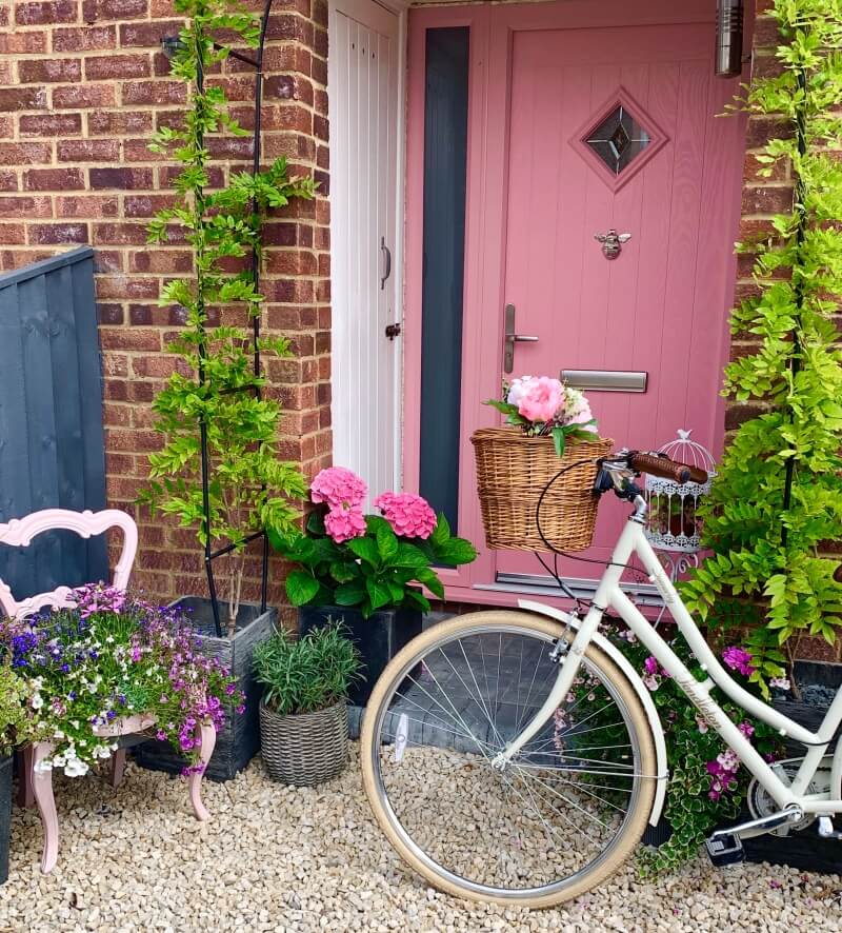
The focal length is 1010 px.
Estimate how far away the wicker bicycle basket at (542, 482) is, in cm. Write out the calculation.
Edge pixels: (471, 443), (612, 443)
Actual size ≈ 32.5 cm
Size in the image = 612 - 471 = 141 px
Distance = focal length × actual size / size in the image = 1010 × 32.5 / 141 = 232.8 cm
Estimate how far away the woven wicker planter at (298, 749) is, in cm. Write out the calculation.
Edge pixels: (260, 743), (348, 743)
Actual size ≈ 27.1 cm
Size in the image = 348 - 260 = 88 px
Distance = focal length × actual size / size in the image = 1010 × 27.1 / 88 = 311.0 cm
